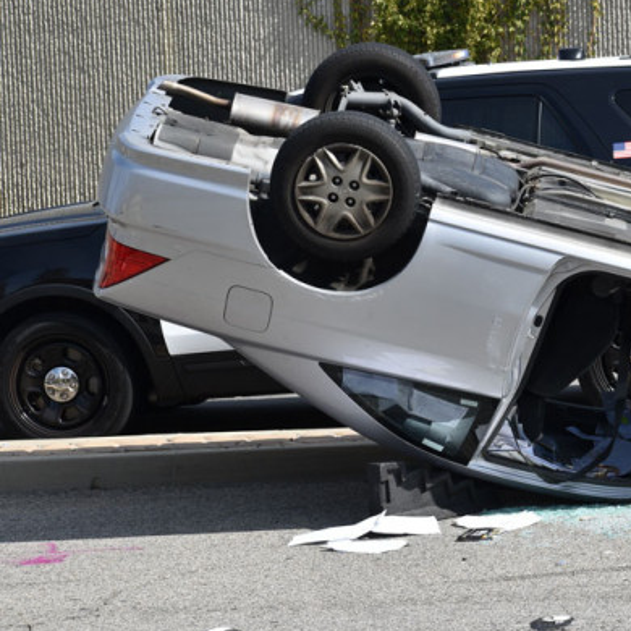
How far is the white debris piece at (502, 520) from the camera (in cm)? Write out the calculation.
Edge pixels: (451, 524), (541, 517)
True size: about 37.8 cm
Size in pixels = sqrt((541 - 451)^2 + (524 - 517)^2) = 90 px
Focal length: about 3070 px
Depth = focal length * true size / size in pixels = 3070 * 37.8 / 90 = 1289.4 cm
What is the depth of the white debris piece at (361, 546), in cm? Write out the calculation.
Edge pixels: (324, 547), (407, 544)
True size: about 33.5 cm
Size in pixels = sqrt((407 - 324)^2 + (547 - 544)^2) = 83 px
Depth = focal length * true size / size in pixels = 3070 * 33.5 / 83 = 1239.1 cm
